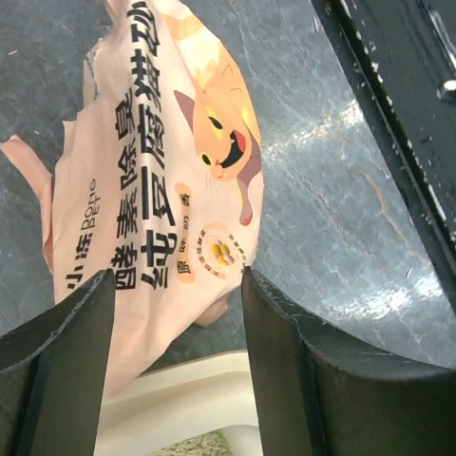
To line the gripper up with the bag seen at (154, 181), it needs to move 0.012 m left.
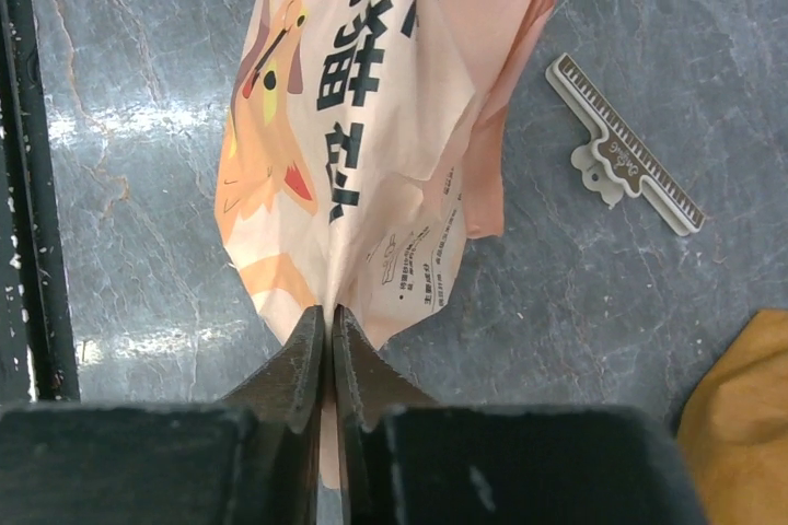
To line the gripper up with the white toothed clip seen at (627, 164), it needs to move 0.190 m right.
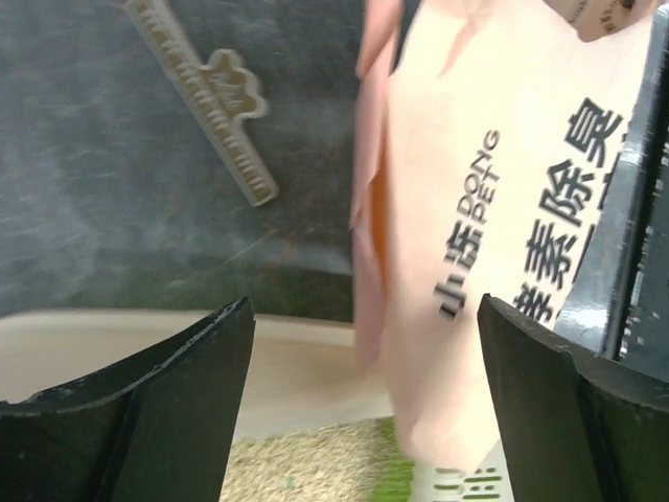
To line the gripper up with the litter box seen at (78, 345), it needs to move 0.145 m left.
